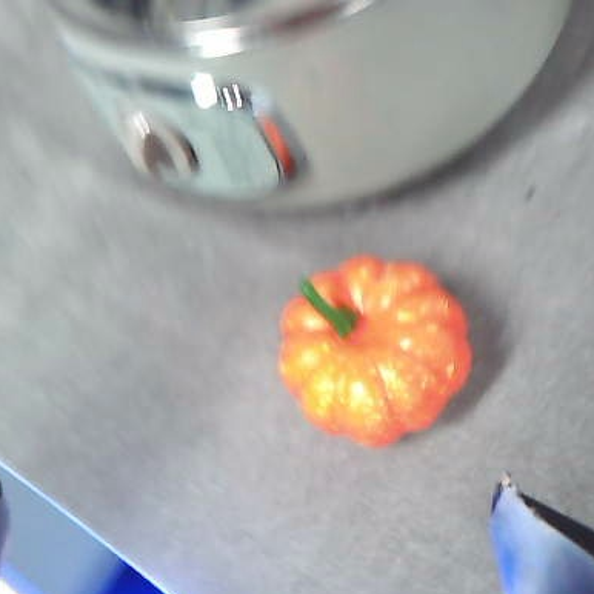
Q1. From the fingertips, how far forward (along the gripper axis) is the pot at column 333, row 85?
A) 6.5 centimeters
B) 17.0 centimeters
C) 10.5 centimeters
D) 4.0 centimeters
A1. B

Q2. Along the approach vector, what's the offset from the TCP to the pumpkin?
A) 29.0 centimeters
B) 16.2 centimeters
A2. B

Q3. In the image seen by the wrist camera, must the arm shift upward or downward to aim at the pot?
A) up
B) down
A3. A

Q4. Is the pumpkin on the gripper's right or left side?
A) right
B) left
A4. A

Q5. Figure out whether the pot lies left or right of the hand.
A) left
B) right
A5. B

